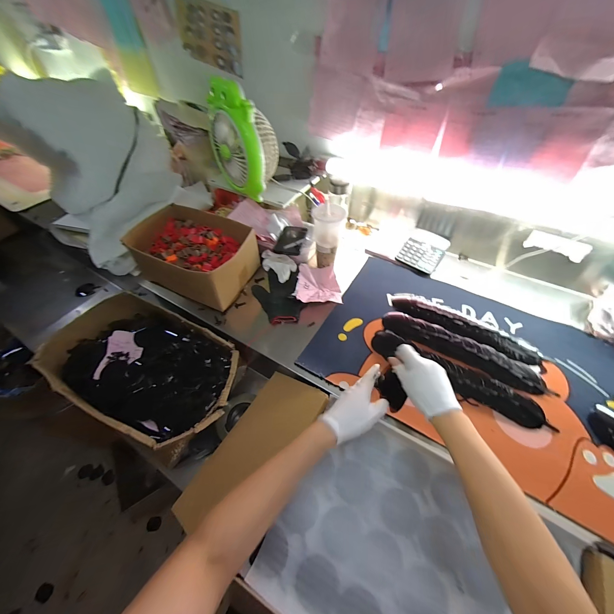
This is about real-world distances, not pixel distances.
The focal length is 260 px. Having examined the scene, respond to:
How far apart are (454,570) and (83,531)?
56.72 inches

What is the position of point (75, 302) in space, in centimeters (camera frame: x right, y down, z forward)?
(-112.6, -2.2, 125.3)

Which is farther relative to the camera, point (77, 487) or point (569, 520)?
point (77, 487)

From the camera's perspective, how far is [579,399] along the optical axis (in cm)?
52.7

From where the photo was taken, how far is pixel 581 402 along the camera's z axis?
0.521 meters

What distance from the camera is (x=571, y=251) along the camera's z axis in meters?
0.641

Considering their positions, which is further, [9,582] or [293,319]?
[9,582]

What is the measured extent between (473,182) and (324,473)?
75.8cm

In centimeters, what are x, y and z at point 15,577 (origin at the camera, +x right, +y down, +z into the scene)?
(-107.3, 99.6, 95.0)

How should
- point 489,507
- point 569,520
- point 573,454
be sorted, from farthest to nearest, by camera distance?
point 573,454, point 569,520, point 489,507

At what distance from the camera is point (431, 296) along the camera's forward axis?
715 mm

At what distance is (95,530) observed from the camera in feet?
3.476

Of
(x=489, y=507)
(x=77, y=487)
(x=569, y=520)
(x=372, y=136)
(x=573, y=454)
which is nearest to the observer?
(x=489, y=507)

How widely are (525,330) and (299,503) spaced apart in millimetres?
642

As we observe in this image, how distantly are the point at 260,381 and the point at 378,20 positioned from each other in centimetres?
87.1

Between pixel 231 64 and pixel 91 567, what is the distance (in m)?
1.878

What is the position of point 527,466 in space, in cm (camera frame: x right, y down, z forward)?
(38.3, 27.6, 44.7)

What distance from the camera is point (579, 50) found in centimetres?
45.1

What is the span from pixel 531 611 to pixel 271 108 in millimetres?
1138

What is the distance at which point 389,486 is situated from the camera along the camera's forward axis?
1.493 feet

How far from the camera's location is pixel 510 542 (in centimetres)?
27.6

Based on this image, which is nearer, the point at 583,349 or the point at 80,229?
the point at 583,349

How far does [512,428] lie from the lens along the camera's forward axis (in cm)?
48.8
